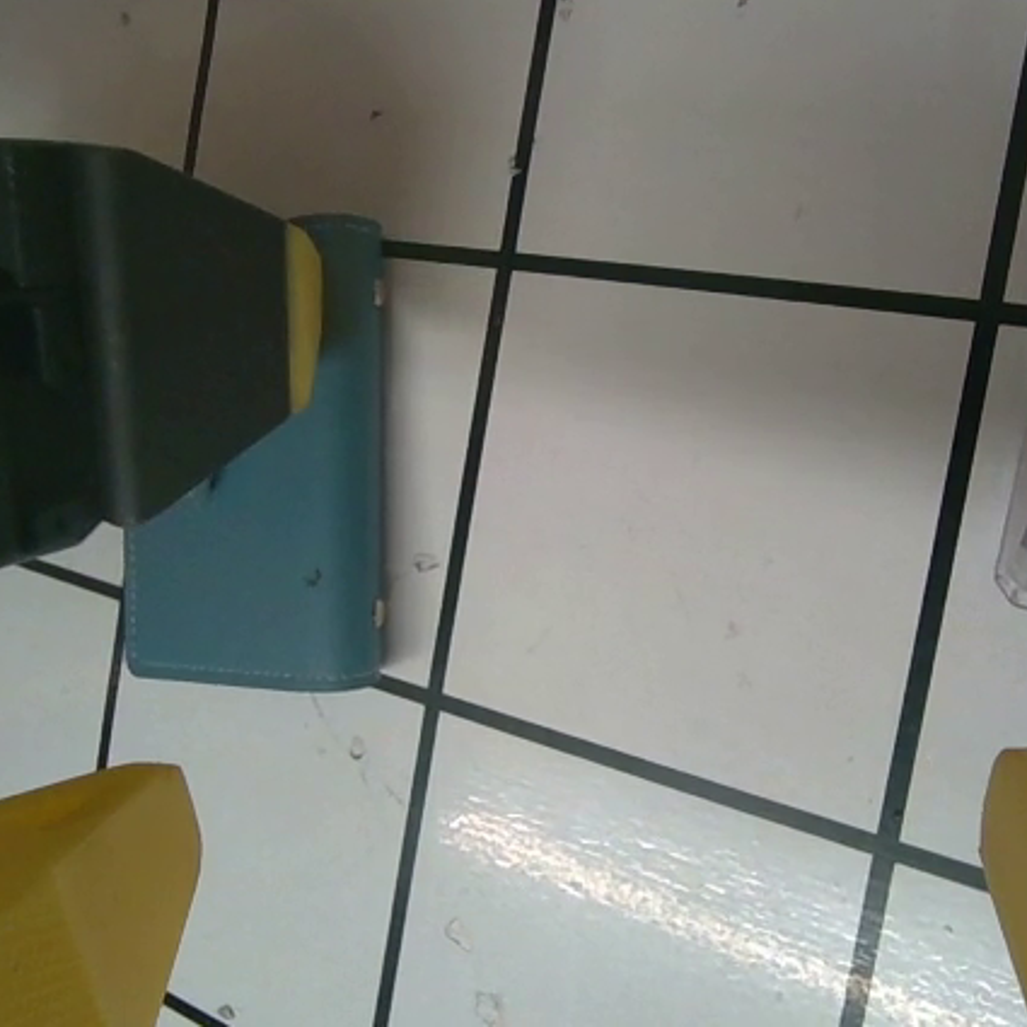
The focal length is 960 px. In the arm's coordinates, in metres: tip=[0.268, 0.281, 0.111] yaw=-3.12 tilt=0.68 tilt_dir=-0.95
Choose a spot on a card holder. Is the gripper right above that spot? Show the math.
Card holder: pixel (254, 595)
Spot straight below the gripper: (801, 672)
Offset right in the image ~ -0.118 m
Offset up in the image ~ 0.016 m
Image right, in the arm's axes = (cos(yaw), sin(yaw)) = (cos(-3.12), sin(-3.12)) = (-1.000, -0.022)
Image up, in the arm's axes = (-sin(yaw), cos(yaw)) = (0.022, -1.000)
Move = offset right * image right + offset up * image up = -0.118 * (-1.000, -0.022) + 0.016 * (0.022, -1.000) = (0.118, -0.013) m
New position = tip + move = (0.268, 0.281) + (0.118, -0.013) = (0.386, 0.268) m
Distance to move = sqrt(0.118**2 + (-0.013)**2) = 0.119 m
Lined up (within 0.02 m)? 0.119 >= 0.02, so no
